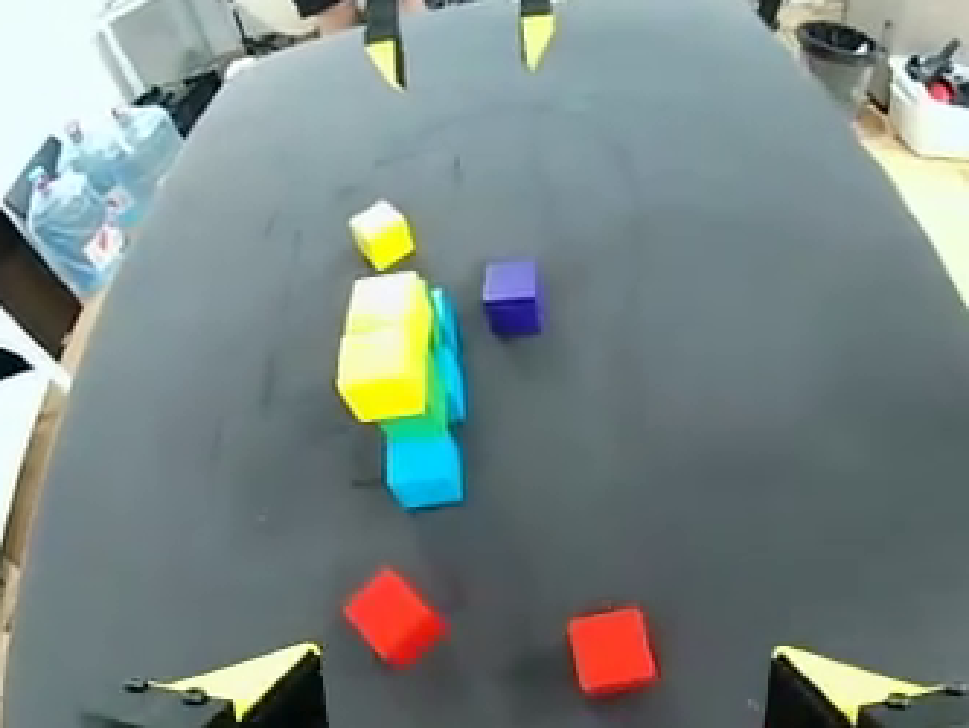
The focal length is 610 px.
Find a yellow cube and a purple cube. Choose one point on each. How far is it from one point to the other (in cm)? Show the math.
Yellow cube: at (382, 374), depth ≈ 24.5 cm
Purple cube: at (510, 281), depth ≈ 34.3 cm
Gap across the image ≈ 7.8 cm
Depth gap = 34.3 − 24.5 = 9.8 cm
Distance = √(gap across the image² + depth gap²) = √(7.8² + 9.8²) = 12.5 cm
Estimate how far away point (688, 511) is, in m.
0.294
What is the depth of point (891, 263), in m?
0.358
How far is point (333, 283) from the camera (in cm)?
40.7
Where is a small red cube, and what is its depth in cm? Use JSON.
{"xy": [615, 659], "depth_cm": 23.5}
